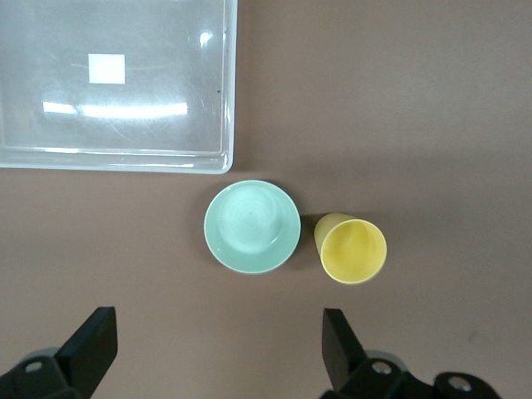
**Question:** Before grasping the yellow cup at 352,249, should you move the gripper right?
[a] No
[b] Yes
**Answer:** b

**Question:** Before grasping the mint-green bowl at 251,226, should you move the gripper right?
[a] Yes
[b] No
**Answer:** a

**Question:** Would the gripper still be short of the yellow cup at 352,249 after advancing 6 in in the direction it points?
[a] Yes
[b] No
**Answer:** a

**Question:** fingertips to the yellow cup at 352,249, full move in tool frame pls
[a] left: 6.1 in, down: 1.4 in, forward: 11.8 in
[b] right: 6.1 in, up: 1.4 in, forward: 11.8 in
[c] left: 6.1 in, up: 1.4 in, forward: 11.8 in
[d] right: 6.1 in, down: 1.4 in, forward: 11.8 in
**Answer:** d

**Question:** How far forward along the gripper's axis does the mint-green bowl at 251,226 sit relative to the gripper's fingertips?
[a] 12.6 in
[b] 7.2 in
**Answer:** a

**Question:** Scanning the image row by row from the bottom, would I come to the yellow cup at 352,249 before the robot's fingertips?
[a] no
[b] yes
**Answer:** a

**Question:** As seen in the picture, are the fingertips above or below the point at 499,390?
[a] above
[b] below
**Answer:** a

